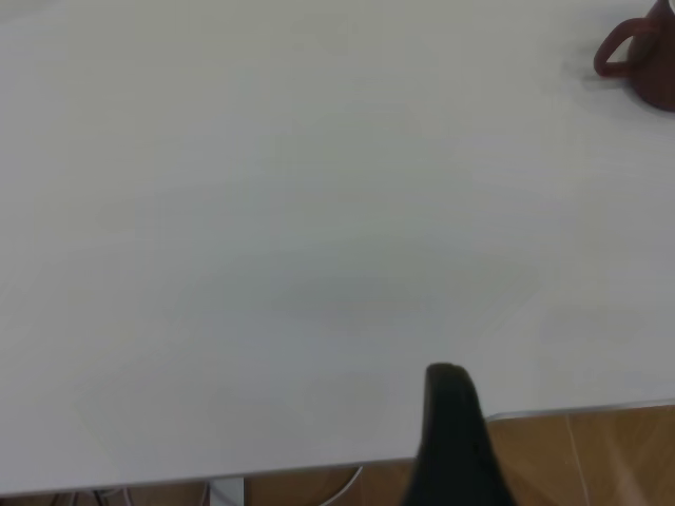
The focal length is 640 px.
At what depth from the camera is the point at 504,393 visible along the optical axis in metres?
0.468

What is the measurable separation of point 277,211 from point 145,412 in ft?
0.615

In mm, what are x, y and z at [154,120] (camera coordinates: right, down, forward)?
(-169, -125, 577)

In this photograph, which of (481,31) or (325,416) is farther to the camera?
(481,31)

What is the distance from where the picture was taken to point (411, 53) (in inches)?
23.68

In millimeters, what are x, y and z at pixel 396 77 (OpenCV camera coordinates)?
(47, -167, 590)

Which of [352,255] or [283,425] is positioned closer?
[283,425]

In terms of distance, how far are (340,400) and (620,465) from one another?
1073 millimetres

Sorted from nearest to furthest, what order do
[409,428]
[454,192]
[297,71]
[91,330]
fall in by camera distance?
[409,428], [91,330], [454,192], [297,71]

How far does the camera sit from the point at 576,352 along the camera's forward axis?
0.480 m

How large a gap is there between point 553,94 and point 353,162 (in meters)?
0.190

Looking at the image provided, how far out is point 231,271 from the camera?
515 millimetres

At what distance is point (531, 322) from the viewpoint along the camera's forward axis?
0.490 m

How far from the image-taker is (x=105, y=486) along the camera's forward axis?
0.452 meters

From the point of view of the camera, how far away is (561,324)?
0.489m

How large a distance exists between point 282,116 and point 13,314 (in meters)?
0.273

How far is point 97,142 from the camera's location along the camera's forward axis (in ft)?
1.867

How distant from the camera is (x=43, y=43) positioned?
619 millimetres

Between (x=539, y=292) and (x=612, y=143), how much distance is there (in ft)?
0.511

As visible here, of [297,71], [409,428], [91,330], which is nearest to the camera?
[409,428]

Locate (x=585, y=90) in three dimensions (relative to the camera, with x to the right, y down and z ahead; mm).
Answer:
(214, -152, 578)

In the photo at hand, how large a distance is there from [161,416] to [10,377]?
120mm

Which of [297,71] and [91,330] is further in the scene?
[297,71]
